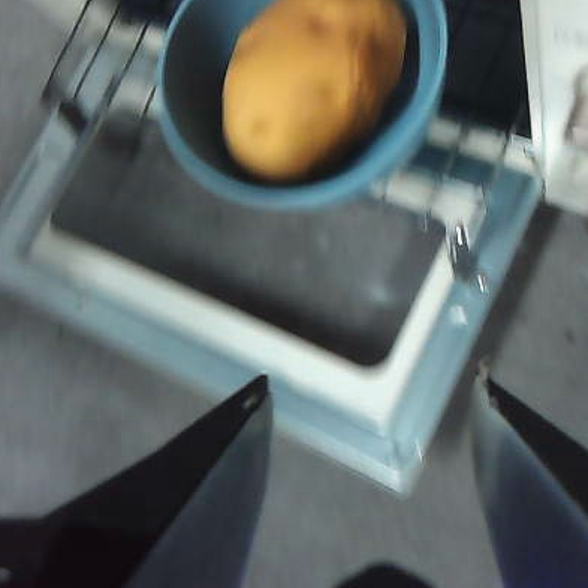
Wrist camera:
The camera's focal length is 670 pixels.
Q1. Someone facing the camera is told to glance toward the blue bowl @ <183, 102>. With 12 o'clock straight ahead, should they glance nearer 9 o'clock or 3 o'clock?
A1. 3 o'clock

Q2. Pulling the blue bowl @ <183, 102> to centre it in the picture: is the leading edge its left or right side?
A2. right

